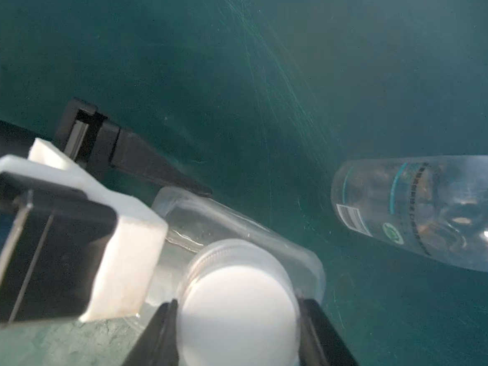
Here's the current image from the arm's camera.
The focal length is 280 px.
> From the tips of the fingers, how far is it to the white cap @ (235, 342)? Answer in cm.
1.0
